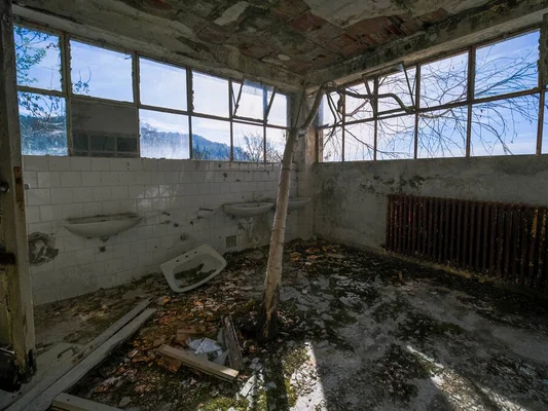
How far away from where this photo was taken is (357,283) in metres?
3.07

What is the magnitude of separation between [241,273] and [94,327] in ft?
5.13

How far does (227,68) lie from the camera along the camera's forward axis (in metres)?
3.69

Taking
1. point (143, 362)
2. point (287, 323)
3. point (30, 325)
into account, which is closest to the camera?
point (30, 325)

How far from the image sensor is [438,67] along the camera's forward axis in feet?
10.9

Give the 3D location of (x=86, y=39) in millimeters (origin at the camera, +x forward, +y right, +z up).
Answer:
(2867, -1909, 1697)

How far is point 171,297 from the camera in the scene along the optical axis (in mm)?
2810

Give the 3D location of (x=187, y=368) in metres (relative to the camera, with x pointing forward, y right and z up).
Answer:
(1.79, -0.55, -1.05)

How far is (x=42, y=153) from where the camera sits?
2.66 meters

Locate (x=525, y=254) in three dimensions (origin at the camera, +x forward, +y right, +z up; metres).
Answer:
(2.59, 2.43, -0.47)

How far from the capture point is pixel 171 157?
3440 mm

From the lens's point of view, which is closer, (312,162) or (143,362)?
(143,362)

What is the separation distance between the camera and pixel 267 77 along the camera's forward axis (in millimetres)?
4079

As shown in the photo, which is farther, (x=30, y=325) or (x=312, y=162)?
(x=312, y=162)

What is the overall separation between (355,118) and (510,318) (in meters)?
3.07

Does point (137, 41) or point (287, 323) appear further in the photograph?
point (137, 41)

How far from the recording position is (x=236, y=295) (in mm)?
2817

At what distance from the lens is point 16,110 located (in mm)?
1286

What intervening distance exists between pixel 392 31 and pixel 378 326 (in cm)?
309

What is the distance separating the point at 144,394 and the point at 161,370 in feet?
0.61

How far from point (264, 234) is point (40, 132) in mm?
2978

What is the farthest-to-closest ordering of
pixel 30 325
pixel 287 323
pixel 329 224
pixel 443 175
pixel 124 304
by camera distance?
pixel 329 224
pixel 443 175
pixel 124 304
pixel 287 323
pixel 30 325

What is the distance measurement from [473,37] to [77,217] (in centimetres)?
446
